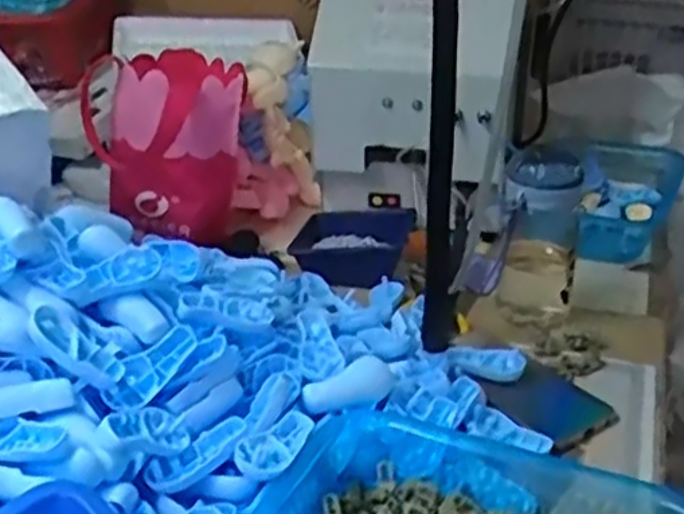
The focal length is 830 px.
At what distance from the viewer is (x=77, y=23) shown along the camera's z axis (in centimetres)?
117.0

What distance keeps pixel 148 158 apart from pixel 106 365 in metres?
0.380

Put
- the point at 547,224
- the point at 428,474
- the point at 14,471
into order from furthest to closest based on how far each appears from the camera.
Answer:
1. the point at 547,224
2. the point at 428,474
3. the point at 14,471

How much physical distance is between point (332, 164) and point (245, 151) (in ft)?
0.412

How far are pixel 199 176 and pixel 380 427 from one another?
43.7 cm

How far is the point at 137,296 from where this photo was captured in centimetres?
59.9

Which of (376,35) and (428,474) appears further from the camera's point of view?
(376,35)

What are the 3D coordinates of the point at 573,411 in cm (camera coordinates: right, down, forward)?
(19.2, 12.8, 68.2)

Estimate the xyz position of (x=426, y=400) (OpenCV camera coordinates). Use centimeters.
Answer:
(6.5, 11.0, 63.7)

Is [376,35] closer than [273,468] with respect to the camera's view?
No

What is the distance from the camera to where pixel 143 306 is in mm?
589

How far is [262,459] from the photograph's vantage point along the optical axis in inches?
20.84

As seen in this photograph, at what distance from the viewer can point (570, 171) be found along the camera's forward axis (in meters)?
0.753

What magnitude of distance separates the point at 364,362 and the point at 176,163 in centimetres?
37.6

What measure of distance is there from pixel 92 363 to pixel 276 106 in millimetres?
569

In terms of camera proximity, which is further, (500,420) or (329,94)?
(329,94)

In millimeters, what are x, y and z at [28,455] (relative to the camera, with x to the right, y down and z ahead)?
(-179, 113, 482)

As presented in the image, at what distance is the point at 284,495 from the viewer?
0.533 m

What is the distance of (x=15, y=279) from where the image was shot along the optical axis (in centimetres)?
56.4

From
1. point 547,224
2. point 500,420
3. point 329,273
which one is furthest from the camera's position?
point 329,273

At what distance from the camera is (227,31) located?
3.989ft

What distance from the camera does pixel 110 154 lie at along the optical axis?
0.891m

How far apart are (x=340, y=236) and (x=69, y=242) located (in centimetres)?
37.3
